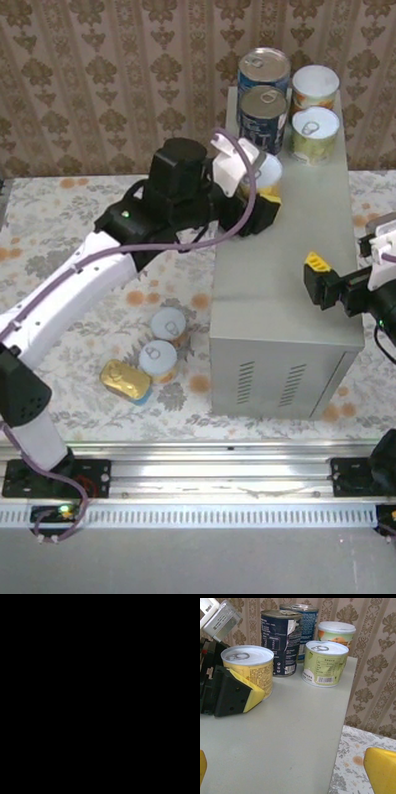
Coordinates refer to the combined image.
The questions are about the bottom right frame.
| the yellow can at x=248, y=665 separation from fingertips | 13.9 cm |
